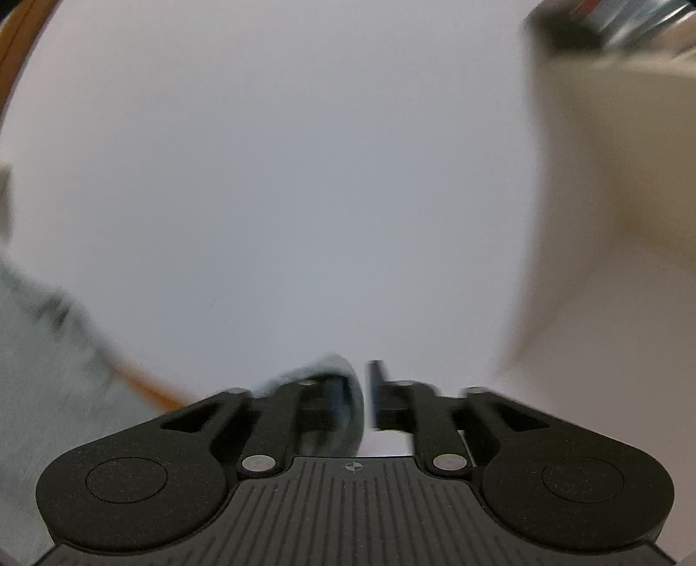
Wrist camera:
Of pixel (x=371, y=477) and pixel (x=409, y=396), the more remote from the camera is pixel (x=409, y=396).
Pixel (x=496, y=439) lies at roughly 64mm from the camera.
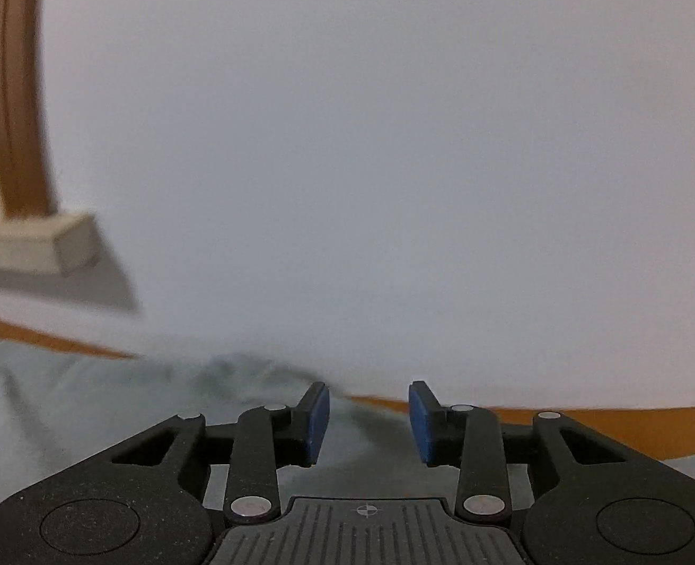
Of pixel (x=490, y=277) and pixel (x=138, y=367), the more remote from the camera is pixel (x=138, y=367).
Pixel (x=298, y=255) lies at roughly 198mm from the camera.
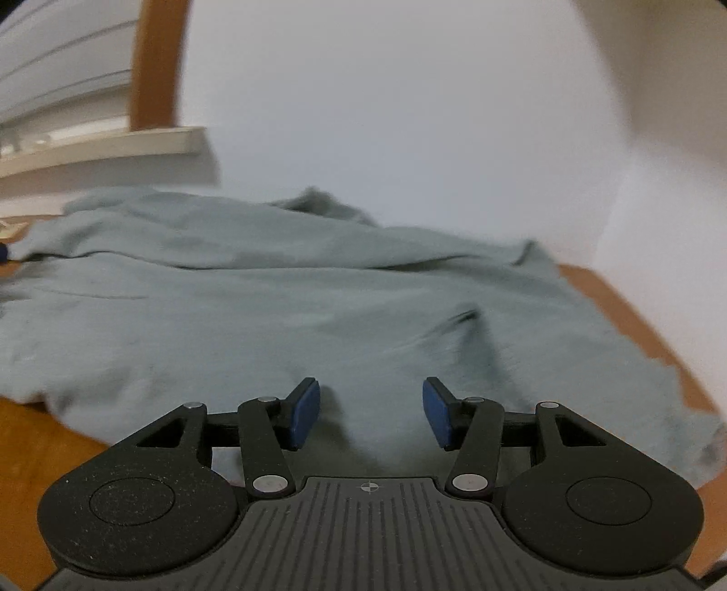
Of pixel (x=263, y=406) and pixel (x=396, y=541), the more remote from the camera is pixel (x=263, y=406).
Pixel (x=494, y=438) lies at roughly 73mm from the camera.
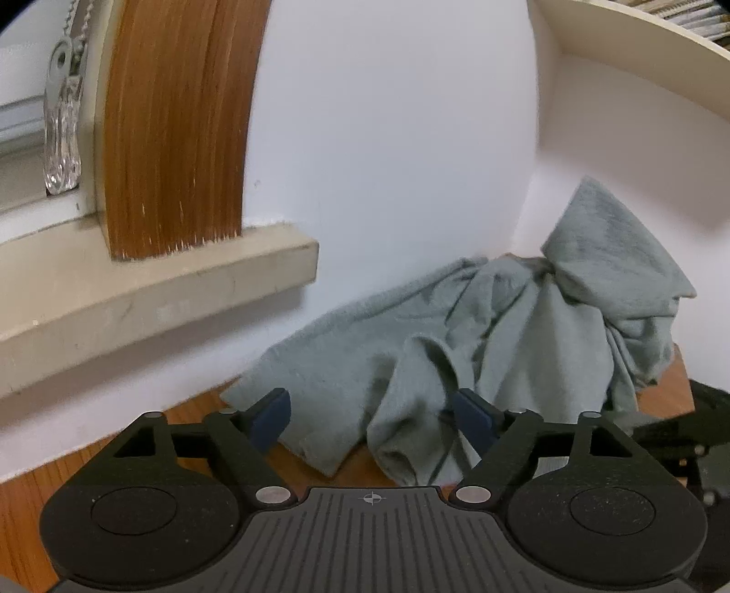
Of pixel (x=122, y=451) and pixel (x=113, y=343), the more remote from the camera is pixel (x=113, y=343).
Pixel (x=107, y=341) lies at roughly 139mm from the camera.
